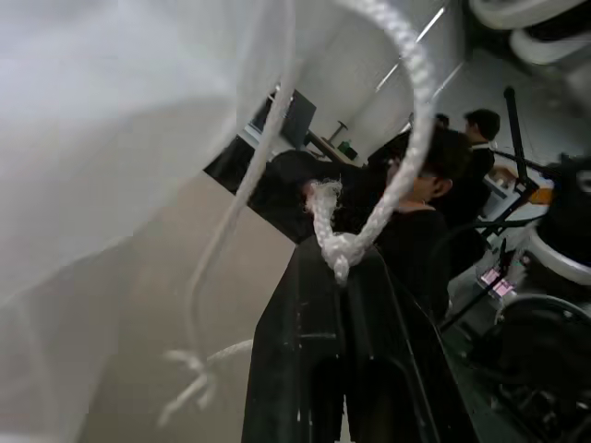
Depth estimate for the point at 428,328, please. approximately 0.061 metres
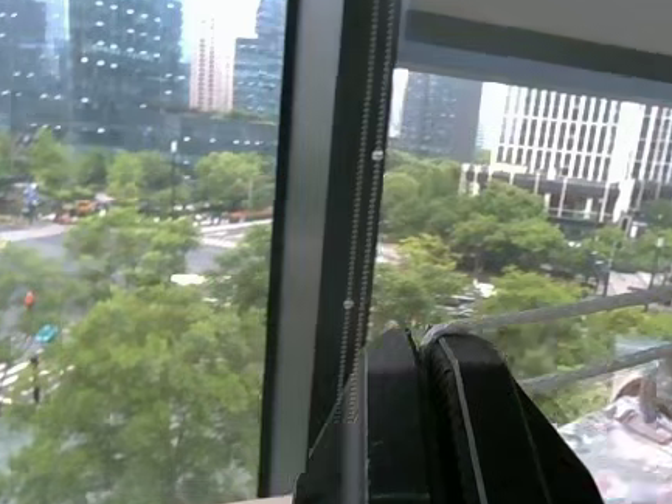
Depth estimate for the point at 519,431, please. approximately 0.068 metres
